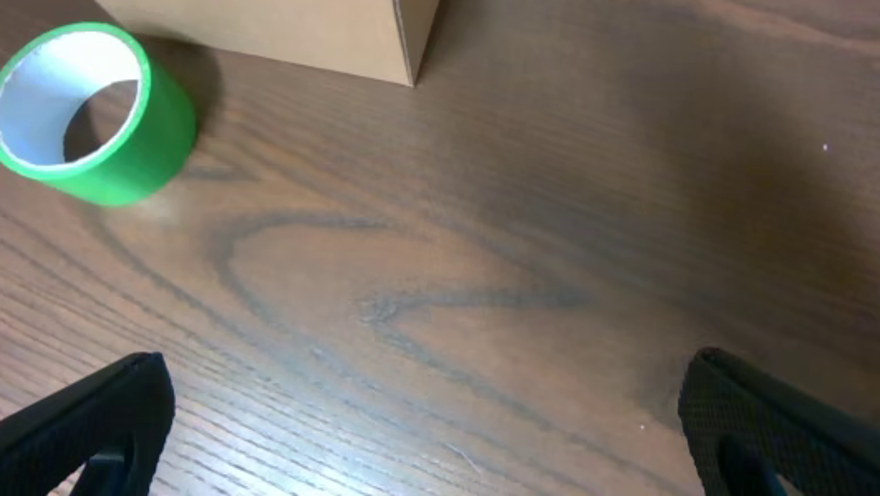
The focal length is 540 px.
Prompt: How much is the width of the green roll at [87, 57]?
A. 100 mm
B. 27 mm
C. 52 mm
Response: A

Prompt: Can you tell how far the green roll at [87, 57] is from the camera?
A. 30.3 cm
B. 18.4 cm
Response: A

